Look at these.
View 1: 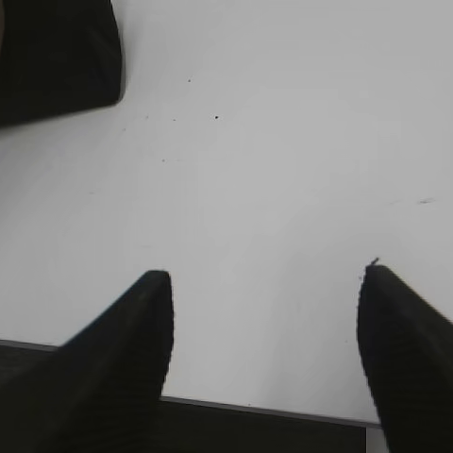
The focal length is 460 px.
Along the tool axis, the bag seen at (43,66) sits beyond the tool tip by 0.363 m.
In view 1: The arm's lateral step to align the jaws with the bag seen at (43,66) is 0.203 m to the left.
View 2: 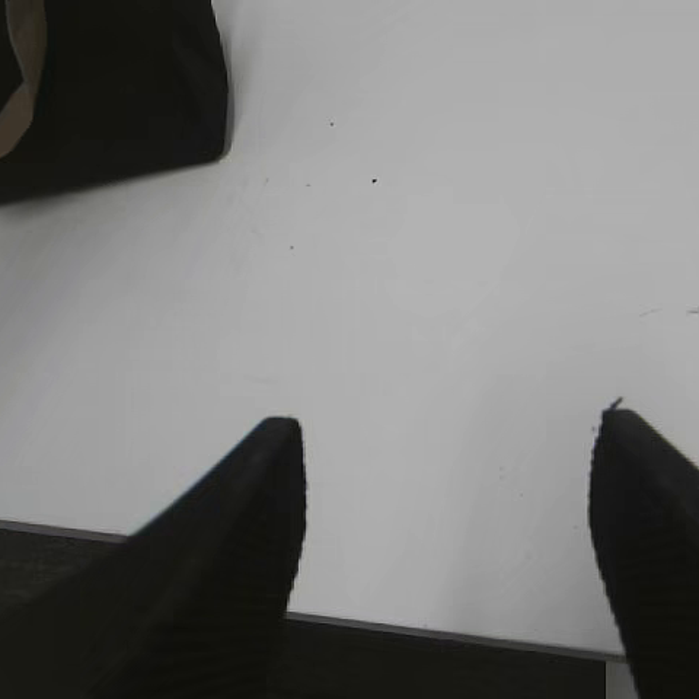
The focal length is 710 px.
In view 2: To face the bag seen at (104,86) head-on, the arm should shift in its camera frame up.
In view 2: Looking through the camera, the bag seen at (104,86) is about 0.432 m away.
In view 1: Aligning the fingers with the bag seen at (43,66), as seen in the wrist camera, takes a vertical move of 0.014 m up.
